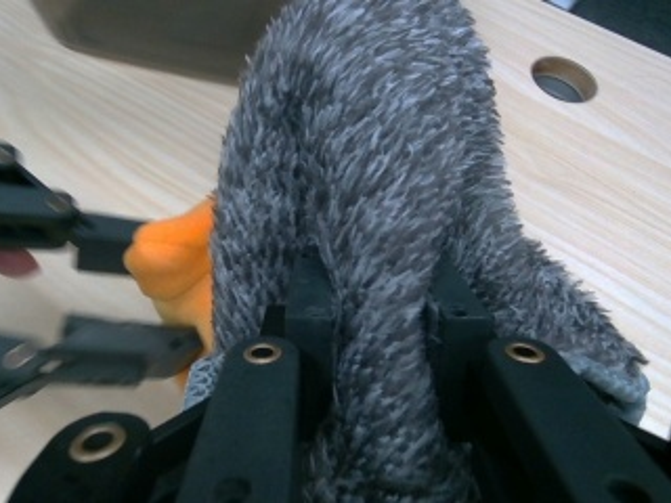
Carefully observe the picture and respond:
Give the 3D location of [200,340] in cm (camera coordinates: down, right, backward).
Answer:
(2.8, -4.3, -14.4)

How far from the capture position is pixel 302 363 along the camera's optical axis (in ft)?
0.241

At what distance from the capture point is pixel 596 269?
259 mm

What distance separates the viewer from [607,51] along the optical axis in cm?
36.5

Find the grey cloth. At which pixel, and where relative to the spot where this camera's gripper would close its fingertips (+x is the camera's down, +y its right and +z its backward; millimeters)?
[365,137], offset (-27, -1, 32)

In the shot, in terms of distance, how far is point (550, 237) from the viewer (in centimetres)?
26.6

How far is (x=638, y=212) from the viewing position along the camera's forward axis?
0.931 feet

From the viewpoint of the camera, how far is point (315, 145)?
3.30 inches

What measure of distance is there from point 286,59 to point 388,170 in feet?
0.097

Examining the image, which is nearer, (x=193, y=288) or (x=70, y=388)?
(x=193, y=288)

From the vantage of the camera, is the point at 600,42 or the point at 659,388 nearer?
the point at 659,388

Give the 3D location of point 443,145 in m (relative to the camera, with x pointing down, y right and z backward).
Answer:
(-0.018, 0.019, -0.079)

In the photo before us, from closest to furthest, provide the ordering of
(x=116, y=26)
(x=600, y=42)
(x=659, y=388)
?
(x=659, y=388) → (x=116, y=26) → (x=600, y=42)

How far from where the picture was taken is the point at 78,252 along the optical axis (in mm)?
143

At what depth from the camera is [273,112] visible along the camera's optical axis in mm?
86

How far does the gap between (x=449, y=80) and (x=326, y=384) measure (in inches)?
2.26

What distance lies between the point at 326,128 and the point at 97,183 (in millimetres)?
214

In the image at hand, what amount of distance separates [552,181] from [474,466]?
25.7cm
